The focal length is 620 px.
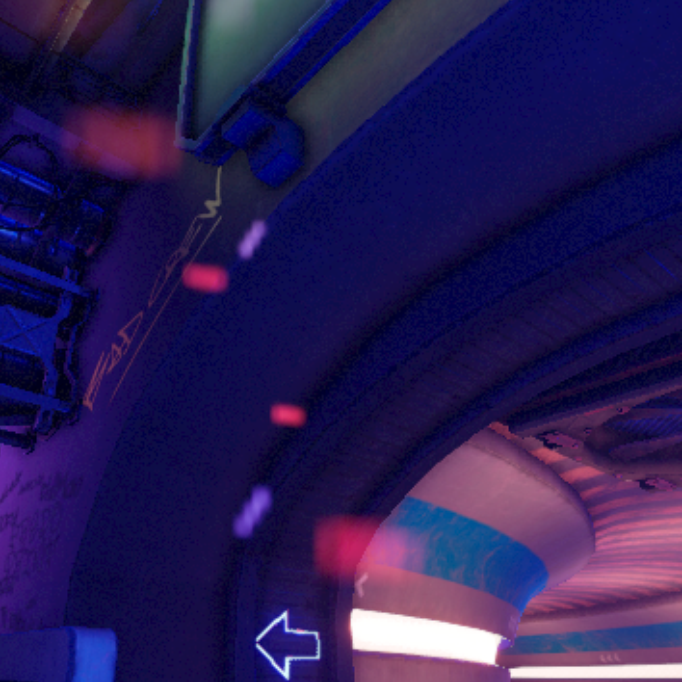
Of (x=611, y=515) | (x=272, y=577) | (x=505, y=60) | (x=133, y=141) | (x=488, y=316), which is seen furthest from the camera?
(x=611, y=515)

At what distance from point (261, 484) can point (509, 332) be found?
434 cm

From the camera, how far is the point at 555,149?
6836mm

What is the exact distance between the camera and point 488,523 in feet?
46.6

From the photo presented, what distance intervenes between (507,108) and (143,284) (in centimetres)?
553

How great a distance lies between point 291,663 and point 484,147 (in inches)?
321

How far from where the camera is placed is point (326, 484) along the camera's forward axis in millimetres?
10167

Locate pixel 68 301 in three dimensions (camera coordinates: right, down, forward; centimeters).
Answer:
(-468, -67, 999)

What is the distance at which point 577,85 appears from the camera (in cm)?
613

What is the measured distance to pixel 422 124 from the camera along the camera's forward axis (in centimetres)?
634

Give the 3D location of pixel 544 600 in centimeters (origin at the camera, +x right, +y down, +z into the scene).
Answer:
(1209, 1591, 3956)

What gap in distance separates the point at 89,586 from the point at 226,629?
7.62 feet

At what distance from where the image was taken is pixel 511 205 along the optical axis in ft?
24.6

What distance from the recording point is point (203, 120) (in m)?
7.68

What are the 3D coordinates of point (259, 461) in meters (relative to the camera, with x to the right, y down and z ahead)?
(-1.33, 1.90, 9.55)

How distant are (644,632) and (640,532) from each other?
1913cm

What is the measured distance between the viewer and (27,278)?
31.6 feet

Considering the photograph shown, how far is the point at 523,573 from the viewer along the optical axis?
18.0m

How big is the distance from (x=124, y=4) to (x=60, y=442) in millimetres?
11642

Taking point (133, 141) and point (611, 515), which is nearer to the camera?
point (133, 141)

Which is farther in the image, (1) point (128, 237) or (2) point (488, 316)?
(1) point (128, 237)

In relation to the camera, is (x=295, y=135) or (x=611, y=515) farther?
(x=611, y=515)

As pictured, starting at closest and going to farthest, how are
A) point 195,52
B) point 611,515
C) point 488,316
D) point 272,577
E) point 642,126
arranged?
1. point 642,126
2. point 488,316
3. point 195,52
4. point 272,577
5. point 611,515
